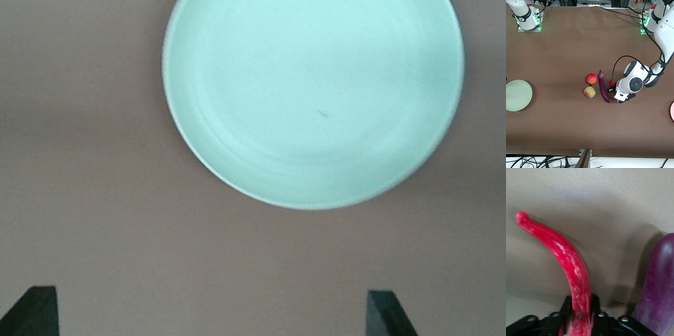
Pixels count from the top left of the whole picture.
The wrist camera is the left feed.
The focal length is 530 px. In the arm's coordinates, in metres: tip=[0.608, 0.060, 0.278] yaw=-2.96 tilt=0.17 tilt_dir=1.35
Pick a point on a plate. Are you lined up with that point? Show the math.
Plate: pixel (312, 62)
Spot straight below the gripper: (256, 95)
Offset right in the picture ≈ 0.044 m
Offset up in the picture ≈ 0.026 m
Picture right, in the arm's axes = (cos(yaw), sin(yaw)) = (cos(-2.96), sin(-2.96)) = (-0.984, -0.181)
Picture up, in the arm's axes = (-sin(yaw), cos(yaw)) = (0.181, -0.984)
Move = offset right × picture right + offset up × picture up = 0.044 × (-0.984, -0.181) + 0.026 × (0.181, -0.984) = (-0.039, -0.034) m
Goal = tip + move = (0.608, 0.060) + (-0.039, -0.034) = (0.569, 0.026) m
Length of the move = √((-0.039)² + (-0.034)²) = 0.052 m
Lined up (within 0.02 m)? 0.052 ≥ 0.02, so no
